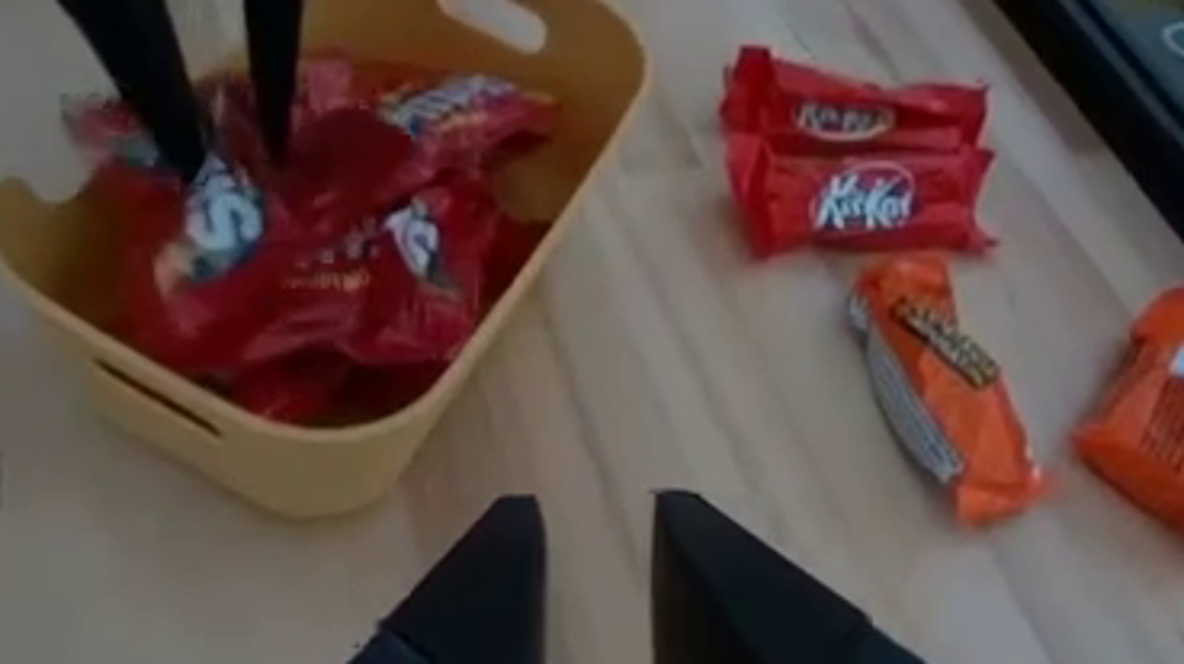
Input: Would the orange wrapper at (935, 380) make it through a 5.3 cm-wide passage? (Y/N)
Output: Y
Input: What's the end-to-end length of the orange wrapper at (935, 380)? (in centimetres)
Output: Roughly 7.4 cm
Input: How far away does the red pack at (823, 203) sit from the point where this was shot? (in centimetres)
Output: Roughly 30.7 cm
Input: The orange wrapper at (935, 380) — depth? (in centimetres)
Output: Roughly 27.3 cm
